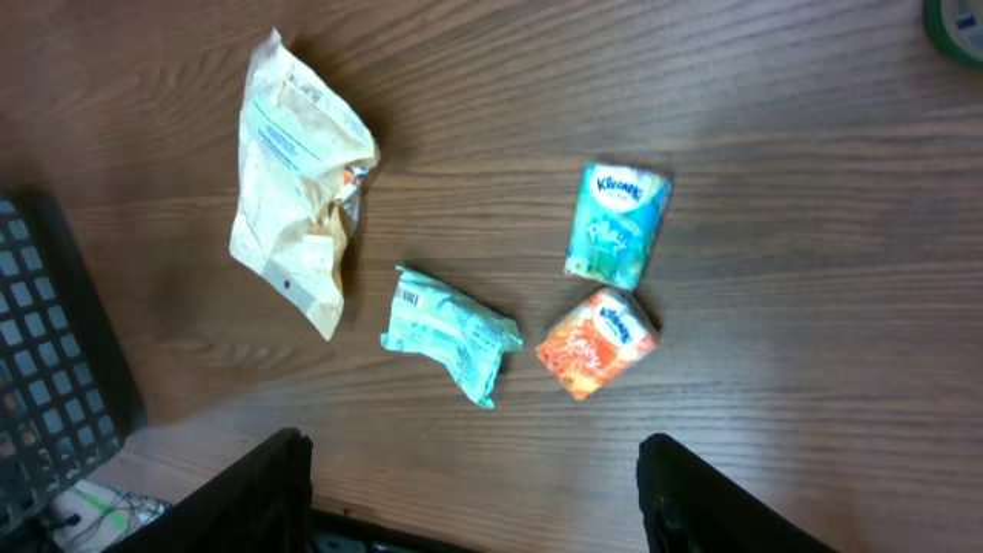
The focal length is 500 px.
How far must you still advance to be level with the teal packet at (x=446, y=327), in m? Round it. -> 0.27 m ahead.
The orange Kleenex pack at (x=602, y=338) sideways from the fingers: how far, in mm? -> Estimate: 77 mm to the right.
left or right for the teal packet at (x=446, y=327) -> Left for the teal packet at (x=446, y=327).
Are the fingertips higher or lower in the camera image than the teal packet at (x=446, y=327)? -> The fingertips are lower in the camera image.
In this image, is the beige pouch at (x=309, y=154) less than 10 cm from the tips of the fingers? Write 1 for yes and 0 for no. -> 0
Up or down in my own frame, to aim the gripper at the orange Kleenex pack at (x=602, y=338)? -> Move down.
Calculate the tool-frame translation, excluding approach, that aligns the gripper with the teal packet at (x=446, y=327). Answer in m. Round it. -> Shift 0.03 m to the left and 0.13 m down.
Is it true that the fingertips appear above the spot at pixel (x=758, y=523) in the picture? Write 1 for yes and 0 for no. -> 1.
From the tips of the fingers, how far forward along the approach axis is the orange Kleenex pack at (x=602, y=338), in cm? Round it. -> 22 cm from the fingertips.
